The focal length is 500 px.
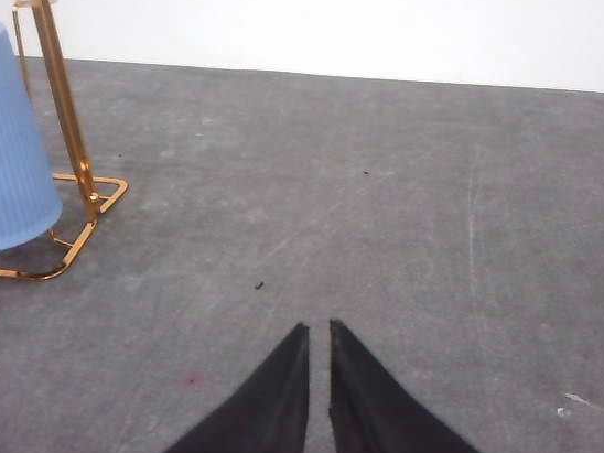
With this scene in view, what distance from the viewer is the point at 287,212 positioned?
38.9 cm

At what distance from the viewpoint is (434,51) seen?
65.7 cm

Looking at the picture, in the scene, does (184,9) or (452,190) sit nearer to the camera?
(452,190)

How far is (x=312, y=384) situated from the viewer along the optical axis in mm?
254

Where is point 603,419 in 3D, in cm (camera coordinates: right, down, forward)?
(14.7, 9.4, 24.0)

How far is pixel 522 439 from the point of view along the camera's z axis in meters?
0.23

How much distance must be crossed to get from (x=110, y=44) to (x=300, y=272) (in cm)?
53.1

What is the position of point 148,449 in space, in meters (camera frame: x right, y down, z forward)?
(-0.067, 0.098, 0.223)

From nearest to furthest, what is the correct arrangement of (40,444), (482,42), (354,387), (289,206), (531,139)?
(354,387) < (40,444) < (289,206) < (531,139) < (482,42)

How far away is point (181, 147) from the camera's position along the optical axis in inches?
18.87

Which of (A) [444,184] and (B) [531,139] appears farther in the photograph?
(B) [531,139]

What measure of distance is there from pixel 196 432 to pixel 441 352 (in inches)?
8.66

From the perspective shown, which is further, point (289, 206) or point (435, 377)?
point (289, 206)

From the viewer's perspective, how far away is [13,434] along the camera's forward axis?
227 mm

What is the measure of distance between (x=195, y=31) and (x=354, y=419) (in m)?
0.68

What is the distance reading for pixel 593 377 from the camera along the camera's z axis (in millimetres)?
262

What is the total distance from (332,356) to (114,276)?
0.808 feet

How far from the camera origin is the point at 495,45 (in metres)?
0.65

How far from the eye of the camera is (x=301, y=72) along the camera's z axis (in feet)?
2.27

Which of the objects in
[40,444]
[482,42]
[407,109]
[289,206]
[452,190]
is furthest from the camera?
[482,42]

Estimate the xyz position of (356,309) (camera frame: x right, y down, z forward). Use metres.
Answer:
(0.033, 0.050, 0.300)

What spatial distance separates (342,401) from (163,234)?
0.929 ft

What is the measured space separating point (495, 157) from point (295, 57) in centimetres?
32.3
